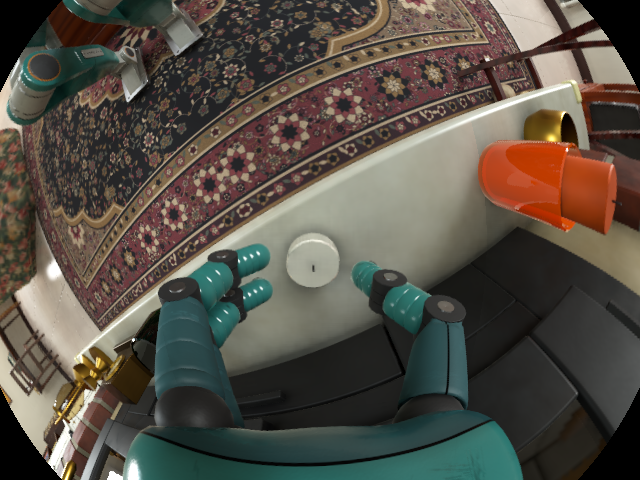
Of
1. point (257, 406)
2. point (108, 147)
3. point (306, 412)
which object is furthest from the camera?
point (108, 147)

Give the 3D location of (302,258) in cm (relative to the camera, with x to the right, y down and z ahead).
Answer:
(-1.2, 1.3, 14.4)

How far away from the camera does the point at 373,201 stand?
0.490ft

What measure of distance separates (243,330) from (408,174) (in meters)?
0.200

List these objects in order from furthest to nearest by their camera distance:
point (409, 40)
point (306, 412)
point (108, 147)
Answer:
point (108, 147) > point (409, 40) > point (306, 412)

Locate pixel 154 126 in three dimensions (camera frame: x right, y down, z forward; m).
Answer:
(-0.471, -0.323, 0.412)

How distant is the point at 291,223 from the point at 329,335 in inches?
4.54

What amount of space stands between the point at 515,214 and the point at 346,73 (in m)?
0.483

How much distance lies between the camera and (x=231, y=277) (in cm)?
9.3

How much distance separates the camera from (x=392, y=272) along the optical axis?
0.109 m

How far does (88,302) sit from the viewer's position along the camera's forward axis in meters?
0.604

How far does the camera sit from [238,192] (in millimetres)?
501

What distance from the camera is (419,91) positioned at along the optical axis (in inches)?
16.87

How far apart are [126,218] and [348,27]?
87.9cm

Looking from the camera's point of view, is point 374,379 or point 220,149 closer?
point 374,379

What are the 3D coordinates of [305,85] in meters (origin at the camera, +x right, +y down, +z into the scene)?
(-0.035, -0.374, 0.419)

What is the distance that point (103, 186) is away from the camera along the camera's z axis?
1.460 feet

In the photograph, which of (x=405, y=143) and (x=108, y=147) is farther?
(x=108, y=147)

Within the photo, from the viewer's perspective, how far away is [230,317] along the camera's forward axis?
9.5 cm

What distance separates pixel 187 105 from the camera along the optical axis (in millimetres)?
407

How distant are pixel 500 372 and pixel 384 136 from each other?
528mm

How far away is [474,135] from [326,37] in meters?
0.506
